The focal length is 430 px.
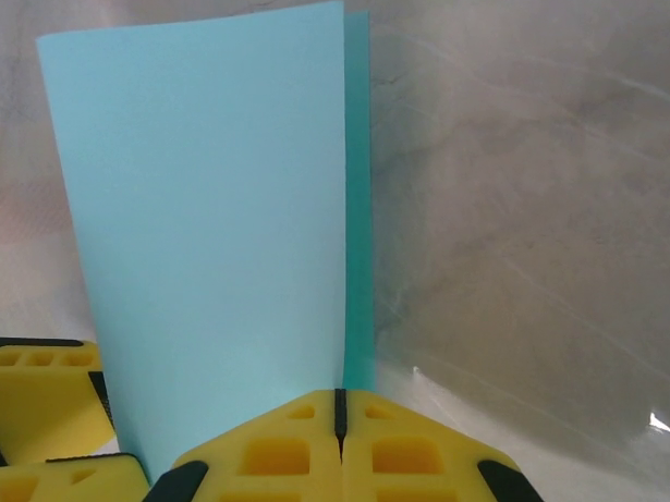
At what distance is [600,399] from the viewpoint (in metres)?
0.077

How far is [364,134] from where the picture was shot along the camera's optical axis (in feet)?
0.293

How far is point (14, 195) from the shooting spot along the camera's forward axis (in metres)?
0.212

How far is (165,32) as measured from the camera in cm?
10.1

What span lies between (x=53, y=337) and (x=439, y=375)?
0.762 ft

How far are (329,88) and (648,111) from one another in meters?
0.056

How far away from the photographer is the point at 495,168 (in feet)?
0.250

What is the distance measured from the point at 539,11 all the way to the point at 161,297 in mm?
114

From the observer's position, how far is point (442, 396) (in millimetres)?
97

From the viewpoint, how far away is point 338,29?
86 mm

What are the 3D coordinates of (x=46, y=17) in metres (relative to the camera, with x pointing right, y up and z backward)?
(-0.101, 0.082, -0.149)

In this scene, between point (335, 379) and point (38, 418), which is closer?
point (335, 379)

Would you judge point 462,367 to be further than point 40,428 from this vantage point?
No

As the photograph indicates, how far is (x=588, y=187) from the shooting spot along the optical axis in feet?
0.226

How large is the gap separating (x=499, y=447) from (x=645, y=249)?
5.1 cm

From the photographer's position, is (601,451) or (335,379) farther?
(335,379)

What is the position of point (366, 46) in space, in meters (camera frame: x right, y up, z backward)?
(0.006, 0.040, -0.084)

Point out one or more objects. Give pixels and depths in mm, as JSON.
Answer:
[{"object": "paper", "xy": [209, 208], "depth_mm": 110}]
